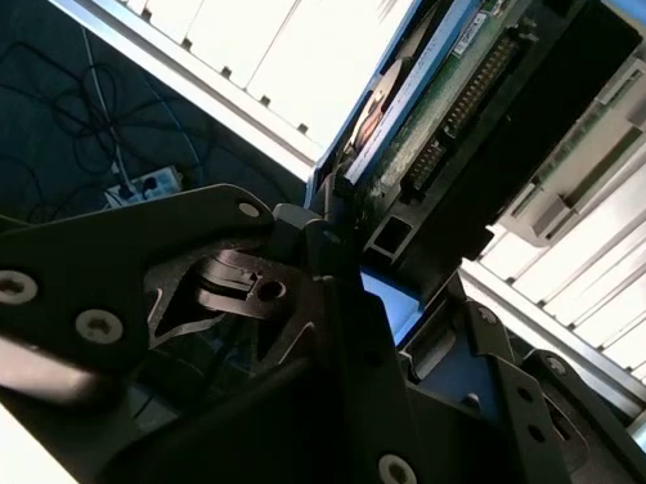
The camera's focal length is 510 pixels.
Let me know the depth of the point at <241, 238>. (Unit: centimeters) Leave out the unit.
10.6
For my depth test, please say which of the point at <322, 340> and the point at <431, 126> is the farther object.
point at <431, 126>
is the point at <3, 26> closer than 320 centimetres to the camera
Yes.
If I'm looking through this camera, how far away is the point at <174, 462>? (Unit: centimeters) Leave out the unit.
6.1
If you measured from the camera, would the point at <220, 228> or the point at <476, 219> be closer?
point at <220, 228>
Determine the distance from the point at <174, 462> to the point at <220, 228>. (Unit: centimeters) Leave out the unit.
5.1
how far between the point at <3, 26> and the point at <476, 219>
(Unit: centimeters) Leave out the unit.
157.5
